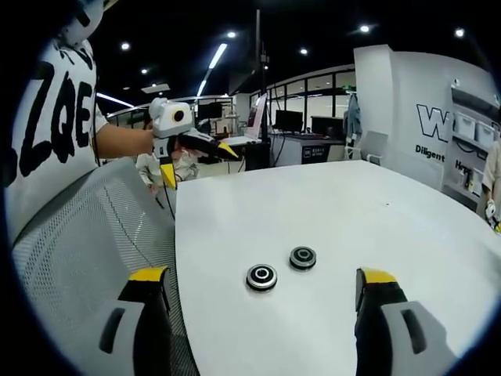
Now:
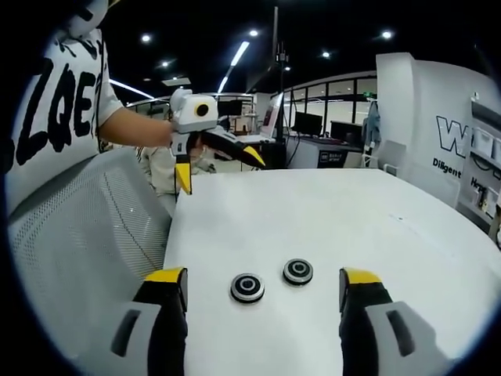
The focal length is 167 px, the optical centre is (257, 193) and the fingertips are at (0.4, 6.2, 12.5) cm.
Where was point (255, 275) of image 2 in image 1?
[267, 265]
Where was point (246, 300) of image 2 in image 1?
[261, 288]
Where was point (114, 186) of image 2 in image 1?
[116, 199]
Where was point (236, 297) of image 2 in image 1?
[251, 285]
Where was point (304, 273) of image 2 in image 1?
[309, 258]
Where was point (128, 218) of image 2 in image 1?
[133, 228]
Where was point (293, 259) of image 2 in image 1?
[298, 247]
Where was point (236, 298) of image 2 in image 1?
[252, 287]
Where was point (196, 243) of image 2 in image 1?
[195, 242]
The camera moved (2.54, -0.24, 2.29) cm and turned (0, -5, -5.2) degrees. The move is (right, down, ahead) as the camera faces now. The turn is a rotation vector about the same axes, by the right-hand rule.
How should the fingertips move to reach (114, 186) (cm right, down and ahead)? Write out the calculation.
In image 1: (116, 199)
Lens distortion: too large to triangulate
Depth: about 20.3 cm
Right of the camera: about -24.0 cm
Down from the camera: about -1.1 cm
From the fingertips = (right, down, depth) - fingertips = (-24.0, -1.1, 20.3) - (0.4, 6.2, 12.5) = (-24.4, -7.3, 7.8) cm
Between the fingers? no
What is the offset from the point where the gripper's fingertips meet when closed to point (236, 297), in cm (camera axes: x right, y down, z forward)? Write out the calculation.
In image 1: (251, 285)
Lens distortion: too large to triangulate
Depth: about 17.6 cm
Right of the camera: about -2.7 cm
Down from the camera: about 12.9 cm
From the fingertips = (right, down, depth) - fingertips = (-2.7, 12.9, 17.6) - (0.4, 6.2, 12.5) = (-3.1, 6.7, 5.1) cm
Between the fingers? no
